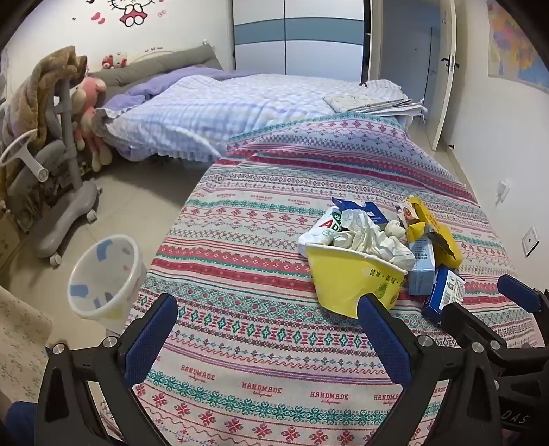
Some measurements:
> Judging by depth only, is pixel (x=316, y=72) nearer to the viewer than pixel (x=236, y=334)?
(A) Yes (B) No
B
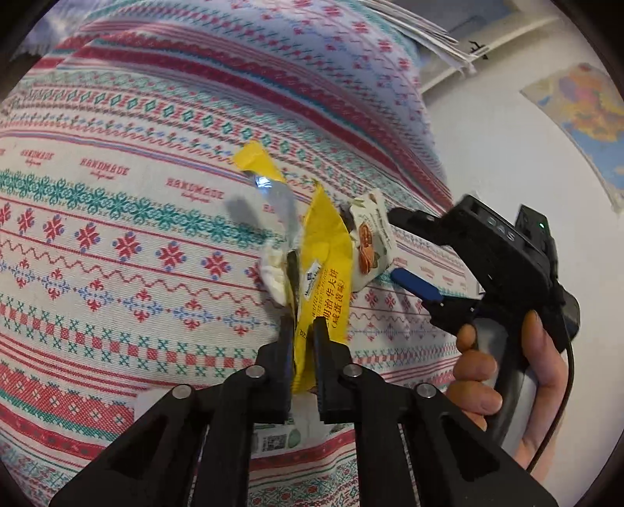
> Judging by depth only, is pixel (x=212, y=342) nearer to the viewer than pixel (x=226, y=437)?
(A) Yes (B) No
B
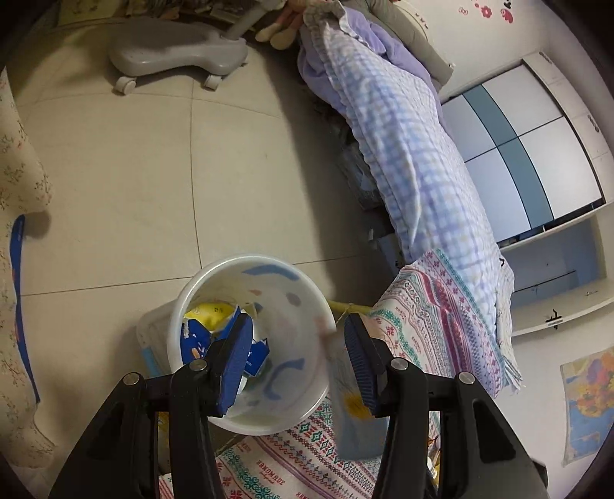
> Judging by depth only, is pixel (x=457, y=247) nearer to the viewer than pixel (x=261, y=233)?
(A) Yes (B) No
A
